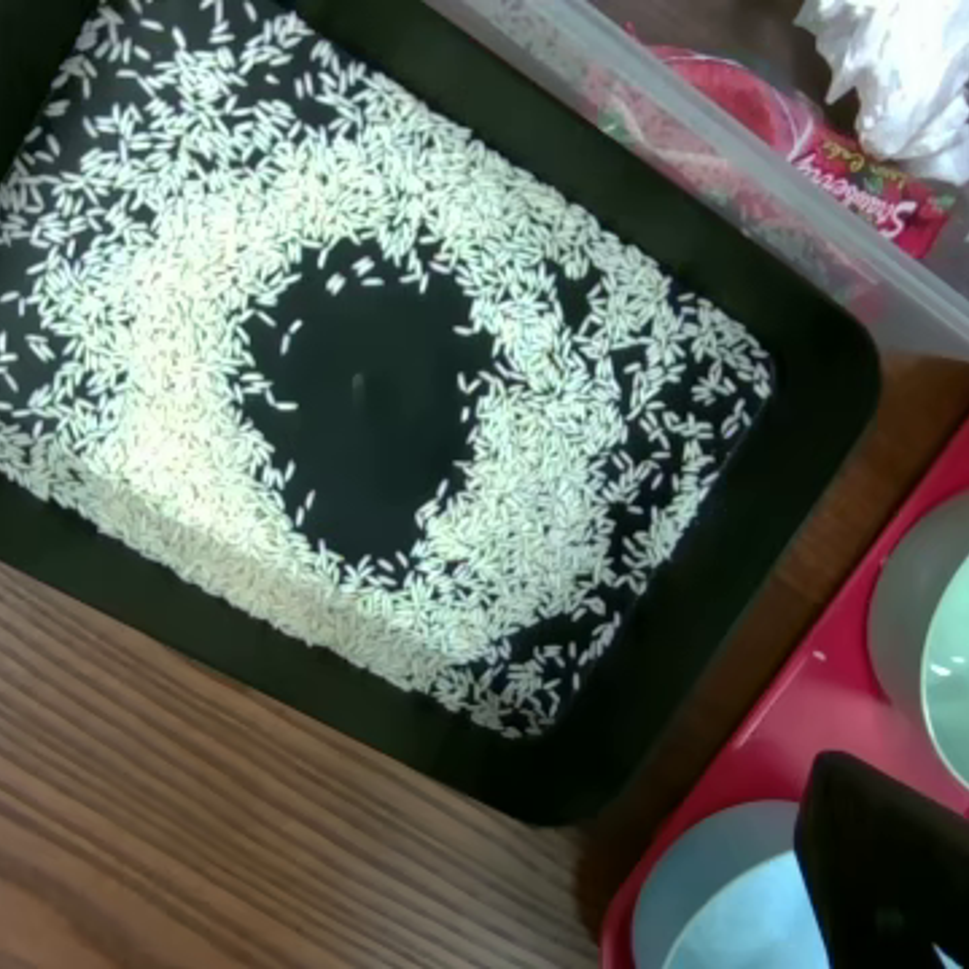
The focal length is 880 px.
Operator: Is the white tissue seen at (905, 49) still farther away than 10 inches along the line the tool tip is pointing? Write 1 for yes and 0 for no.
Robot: 0
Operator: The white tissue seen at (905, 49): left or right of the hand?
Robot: In this image, the white tissue seen at (905, 49) sits on the gripper's right.
